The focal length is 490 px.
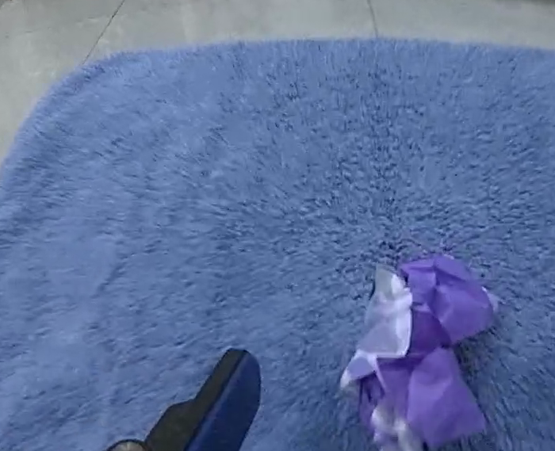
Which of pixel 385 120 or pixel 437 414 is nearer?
pixel 437 414

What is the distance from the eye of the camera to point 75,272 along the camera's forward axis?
0.20 metres

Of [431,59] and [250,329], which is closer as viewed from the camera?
[250,329]

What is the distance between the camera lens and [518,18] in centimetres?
122.1

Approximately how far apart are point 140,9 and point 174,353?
4.874ft

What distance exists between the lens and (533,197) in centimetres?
19.5

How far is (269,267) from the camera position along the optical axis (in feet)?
0.62

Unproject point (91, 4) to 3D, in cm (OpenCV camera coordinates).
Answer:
(-69.0, -73.9, 148.9)

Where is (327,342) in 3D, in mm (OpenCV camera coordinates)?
(17, 41, 167)

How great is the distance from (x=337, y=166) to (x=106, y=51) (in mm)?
1238

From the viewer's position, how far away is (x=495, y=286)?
6.74 inches

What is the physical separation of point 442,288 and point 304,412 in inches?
2.39

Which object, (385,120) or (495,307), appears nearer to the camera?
(495,307)

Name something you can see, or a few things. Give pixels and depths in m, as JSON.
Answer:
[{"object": "glossy grey tiled floor", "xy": [44, 40], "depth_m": 1.366}]

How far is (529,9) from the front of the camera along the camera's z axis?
4.136 feet

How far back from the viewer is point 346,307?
0.17 meters

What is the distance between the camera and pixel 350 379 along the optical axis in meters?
0.14

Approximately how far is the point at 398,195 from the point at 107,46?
1.30 metres
